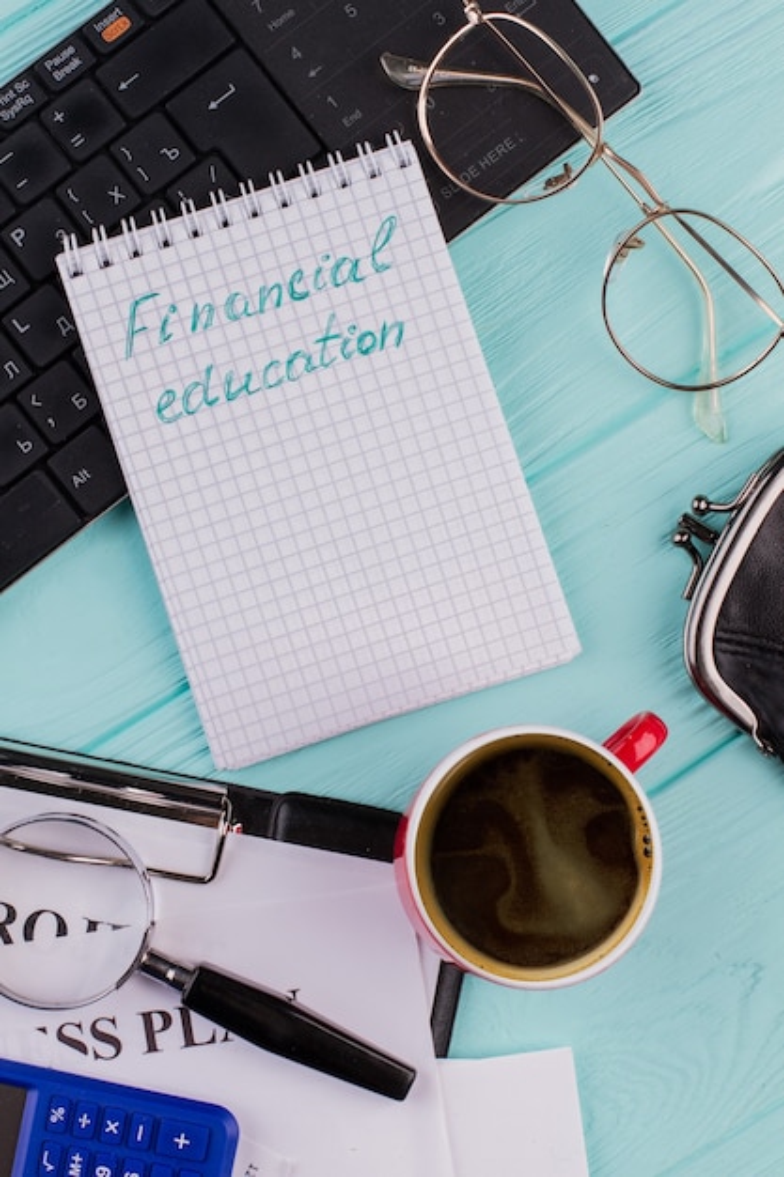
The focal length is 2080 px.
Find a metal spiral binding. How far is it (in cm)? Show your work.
Location: (226, 207)
Edge pixels: (68, 260), (410, 151)
Size in the image = sqrt((410 - 68)^2 + (260 - 151)^2) = 359 px
True size: about 10.0 cm
Depth = focal length * true size / size in the image = 2080 * 10.0 / 359 = 57.9 cm
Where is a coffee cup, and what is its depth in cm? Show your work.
Location: (534, 852)
Edge pixels: (435, 948), (664, 726)
Size in the image = sqrt((664 - 435)^2 + (948 - 726)^2) = 319 px
True size: about 8.4 cm
Depth = focal length * true size / size in the image = 2080 * 8.4 / 319 = 54.8 cm
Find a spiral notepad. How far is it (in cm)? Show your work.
Location: (318, 457)
Edge pixels: (234, 198), (397, 711)
Size in the image = sqrt((397 - 234)^2 + (711 - 198)^2) = 538 px
True size: about 15.1 cm
Depth = focal length * true size / size in the image = 2080 * 15.1 / 538 = 58.4 cm
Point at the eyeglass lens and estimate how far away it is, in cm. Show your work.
Location: (523, 111)
Edge pixels: (467, 25), (546, 194)
Size in the image = sqrt((546 - 467)^2 + (194 - 25)^2) = 187 px
True size: about 5.2 cm
Depth = focal length * true size / size in the image = 2080 * 5.2 / 187 = 57.8 cm
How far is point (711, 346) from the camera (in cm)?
59.7
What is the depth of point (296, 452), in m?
0.581
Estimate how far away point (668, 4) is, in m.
0.597
